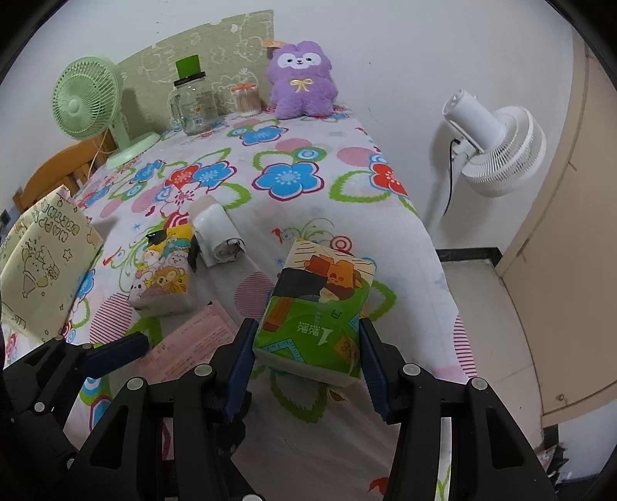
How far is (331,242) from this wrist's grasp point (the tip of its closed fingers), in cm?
8.2

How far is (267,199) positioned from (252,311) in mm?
126

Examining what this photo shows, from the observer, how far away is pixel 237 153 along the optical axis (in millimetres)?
321

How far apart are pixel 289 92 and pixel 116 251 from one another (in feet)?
1.348

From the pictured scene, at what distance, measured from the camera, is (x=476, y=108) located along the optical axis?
34.4cm

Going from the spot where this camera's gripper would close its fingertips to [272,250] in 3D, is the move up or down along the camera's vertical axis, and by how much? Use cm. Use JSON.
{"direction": "up", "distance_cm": 4.7}

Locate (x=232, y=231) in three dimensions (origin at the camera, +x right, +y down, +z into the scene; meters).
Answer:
(-0.059, -0.026, 0.182)

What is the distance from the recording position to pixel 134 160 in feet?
1.329

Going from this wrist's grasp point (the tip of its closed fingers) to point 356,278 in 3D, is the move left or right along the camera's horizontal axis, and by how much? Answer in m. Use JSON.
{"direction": "right", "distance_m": 0.026}

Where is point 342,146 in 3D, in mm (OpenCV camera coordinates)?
(51, -170, 310)

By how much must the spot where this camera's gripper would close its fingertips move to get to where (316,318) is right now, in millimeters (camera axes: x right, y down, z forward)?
(3, -11, -20)

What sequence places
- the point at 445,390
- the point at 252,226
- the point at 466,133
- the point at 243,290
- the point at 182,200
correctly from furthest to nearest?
the point at 466,133 → the point at 182,200 → the point at 252,226 → the point at 243,290 → the point at 445,390

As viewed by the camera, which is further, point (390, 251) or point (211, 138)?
point (211, 138)

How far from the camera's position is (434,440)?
0.140 feet

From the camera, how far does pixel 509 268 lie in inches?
35.05

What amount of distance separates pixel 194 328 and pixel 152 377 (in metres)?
0.046

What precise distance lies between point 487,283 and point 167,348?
4.371 feet

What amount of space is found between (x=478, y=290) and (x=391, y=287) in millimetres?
1132

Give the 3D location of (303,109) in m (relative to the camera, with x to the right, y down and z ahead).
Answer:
(-0.006, -0.312, 0.407)

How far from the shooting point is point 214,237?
178 mm

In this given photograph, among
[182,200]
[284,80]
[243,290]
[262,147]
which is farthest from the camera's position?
[284,80]

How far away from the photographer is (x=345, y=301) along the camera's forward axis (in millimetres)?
116

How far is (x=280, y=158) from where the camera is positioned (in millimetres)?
293

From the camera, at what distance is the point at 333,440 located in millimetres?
101

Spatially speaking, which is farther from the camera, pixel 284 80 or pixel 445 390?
pixel 284 80

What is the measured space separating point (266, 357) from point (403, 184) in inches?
29.97

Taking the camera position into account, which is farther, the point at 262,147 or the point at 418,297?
the point at 262,147
